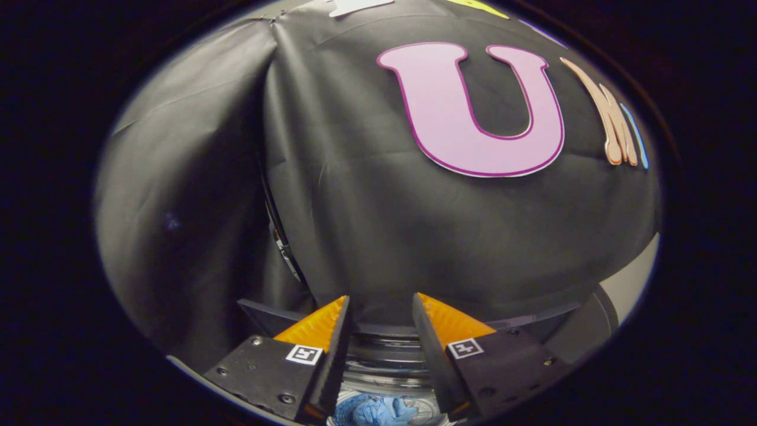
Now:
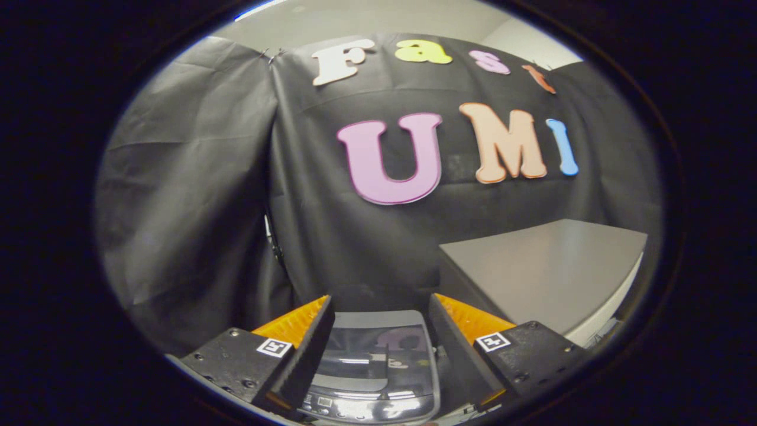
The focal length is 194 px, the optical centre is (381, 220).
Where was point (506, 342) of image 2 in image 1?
on the gripper
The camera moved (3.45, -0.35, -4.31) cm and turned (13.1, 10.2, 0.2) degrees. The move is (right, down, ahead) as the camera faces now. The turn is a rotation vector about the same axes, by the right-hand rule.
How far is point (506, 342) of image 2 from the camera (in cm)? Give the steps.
Same point in image 1: it moves with the camera, so can't triangulate
Depth ≈ 5.4 cm
